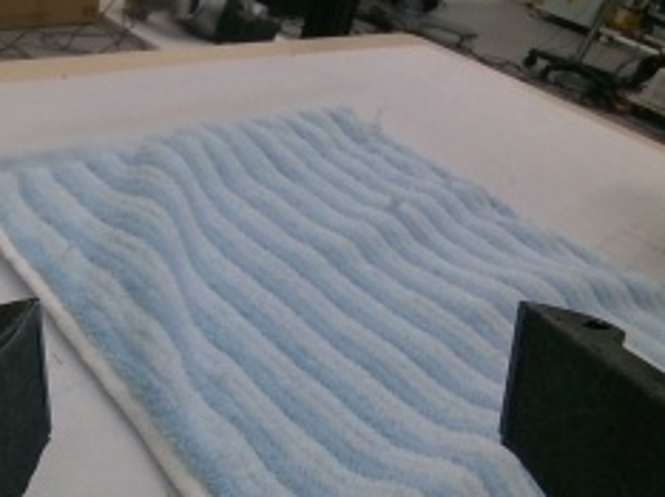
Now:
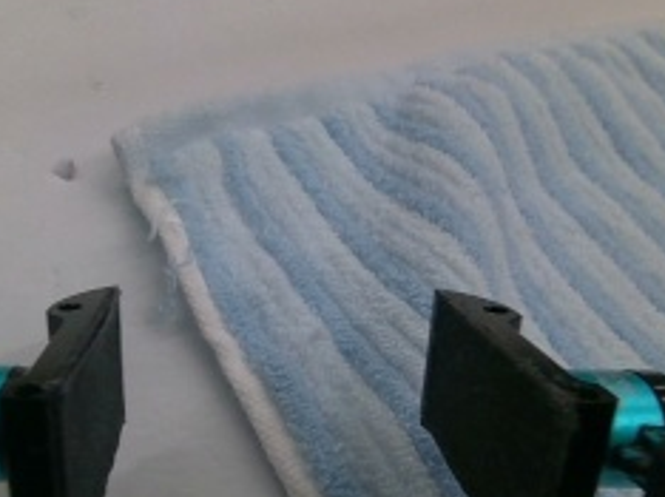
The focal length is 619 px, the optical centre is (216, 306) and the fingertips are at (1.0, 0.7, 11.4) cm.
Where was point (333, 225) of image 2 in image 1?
[88, 209]
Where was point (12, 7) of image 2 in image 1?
out of view
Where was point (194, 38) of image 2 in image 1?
[1, 124]
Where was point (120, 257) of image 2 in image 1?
out of view
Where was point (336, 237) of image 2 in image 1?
[90, 213]
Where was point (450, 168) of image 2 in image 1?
[165, 179]
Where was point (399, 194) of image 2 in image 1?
[132, 193]
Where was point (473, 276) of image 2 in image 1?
[175, 227]
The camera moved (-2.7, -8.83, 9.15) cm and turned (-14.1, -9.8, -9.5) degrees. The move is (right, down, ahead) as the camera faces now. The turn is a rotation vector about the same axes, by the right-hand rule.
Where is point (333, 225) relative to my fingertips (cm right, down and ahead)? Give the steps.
Same point in image 1: (88, 209)
Lens distortion: small
With the camera's turn undone = (88, 209) rotated by (14.1, 9.8, 9.5) degrees = (222, 34)
Parallax in y = 34 − 225 = -191 px
Pixels from centre = 34 − 306 = -272 px
Depth = (focal length × move down − pixels from centre × move ahead) / parallax = (619 × (-8.83) − (-272) × 9.15) / (-191) = (-5465.77 − (-2488.8)) / (-191) = -2976.97 / (-191) = 15.6 cm
Right of the camera = (x − centre x) × depth / focal length = (333 − 216) × 15.6 / 619 = 2.9 cm
Down from the camera = (y − centre y) × depth / focal length = (225 − 306) × 15.6 / 619 = -2.0 cm
From the fingertips = (right, down, depth) − fingertips = (2.9, -2.0, 15.6) − (1.0, 0.7, 11.4) = (1.9, -2.7, 4.2) cm
Between the fingers? no
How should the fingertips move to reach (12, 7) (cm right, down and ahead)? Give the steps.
Same point in image 1: out of view, so can't triangulate
Depth by eye ≈ 18.1 cm
Right of the camera ≈ -6.0 cm
Down from the camera ≈ -8.9 cm
From the fingertips = (right, down, depth) − fingertips = (-6.0, -8.9, 18.1) − (1.0, 0.7, 11.4) = (-7.0, -9.6, 6.7) cm
Between the fingers? no
